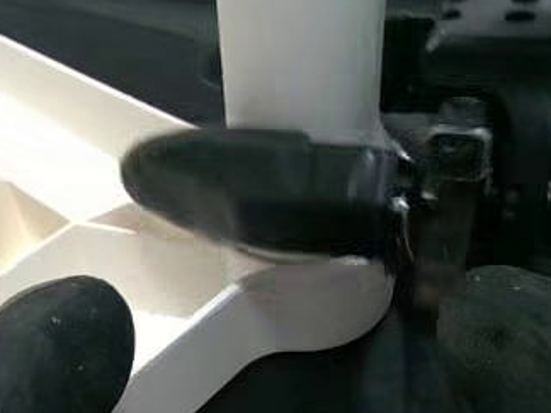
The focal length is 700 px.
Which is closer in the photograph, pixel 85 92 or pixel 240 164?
pixel 240 164

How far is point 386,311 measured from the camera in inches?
7.71

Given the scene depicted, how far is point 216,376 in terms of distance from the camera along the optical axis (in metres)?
0.169

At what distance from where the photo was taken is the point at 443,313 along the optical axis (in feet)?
0.325

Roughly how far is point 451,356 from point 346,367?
0.090 m

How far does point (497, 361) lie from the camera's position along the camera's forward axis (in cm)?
8.4

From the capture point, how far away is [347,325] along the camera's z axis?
0.182 meters

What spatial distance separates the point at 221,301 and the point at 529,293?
86mm

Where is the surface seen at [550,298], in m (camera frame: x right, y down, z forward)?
(0.031, 0.011, 0.079)

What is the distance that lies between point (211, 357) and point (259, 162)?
55 millimetres

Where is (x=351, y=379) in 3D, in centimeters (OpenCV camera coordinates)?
(2.0, 4.7, 18.2)

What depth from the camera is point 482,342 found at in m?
0.088

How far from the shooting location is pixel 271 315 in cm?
17.3

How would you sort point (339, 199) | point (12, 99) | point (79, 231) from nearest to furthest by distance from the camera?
point (339, 199)
point (79, 231)
point (12, 99)

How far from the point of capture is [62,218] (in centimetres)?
19.4

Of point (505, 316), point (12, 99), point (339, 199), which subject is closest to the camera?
point (505, 316)

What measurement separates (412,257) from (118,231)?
0.079 meters

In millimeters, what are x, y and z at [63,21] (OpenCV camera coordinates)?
(-111, -97, 359)

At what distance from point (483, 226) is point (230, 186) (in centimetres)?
5.8

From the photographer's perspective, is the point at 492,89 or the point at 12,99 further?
the point at 12,99

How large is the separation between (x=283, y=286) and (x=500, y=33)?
0.073 meters

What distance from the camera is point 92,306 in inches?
3.42
